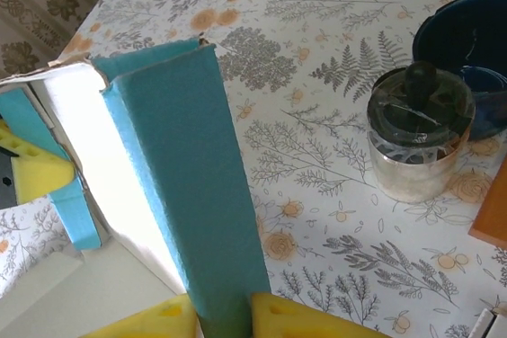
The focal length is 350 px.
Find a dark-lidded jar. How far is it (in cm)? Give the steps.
Position in the image: (422, 106)
Endpoints: (367, 118), (462, 146)
Apparent size = sqrt((462 - 367)^2 + (146 - 118)^2) = 99 px
True size: about 6.1 cm
Distance = focal length * true size / apparent size = 350 * 6.1 / 99 = 21.6 cm
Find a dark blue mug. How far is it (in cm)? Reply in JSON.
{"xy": [462, 39], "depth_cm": 28.1}
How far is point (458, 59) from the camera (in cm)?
30.3
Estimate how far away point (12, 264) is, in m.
0.492
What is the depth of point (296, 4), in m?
0.452
